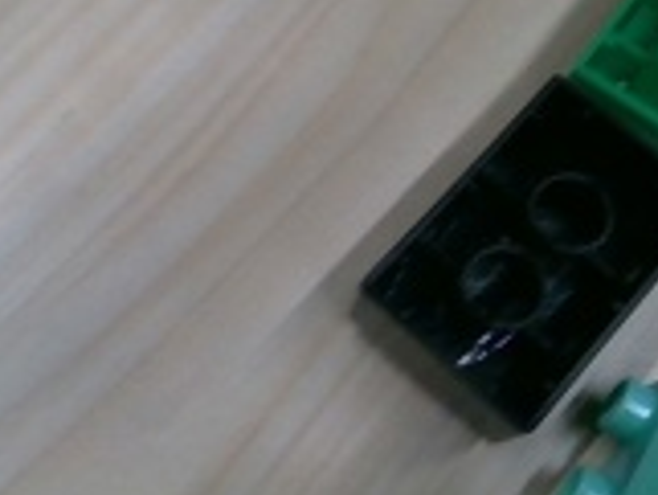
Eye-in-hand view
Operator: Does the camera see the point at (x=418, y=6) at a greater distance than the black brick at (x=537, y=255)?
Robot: yep
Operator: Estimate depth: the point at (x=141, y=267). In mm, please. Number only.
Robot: 154
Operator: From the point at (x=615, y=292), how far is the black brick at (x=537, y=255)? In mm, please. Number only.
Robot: 13
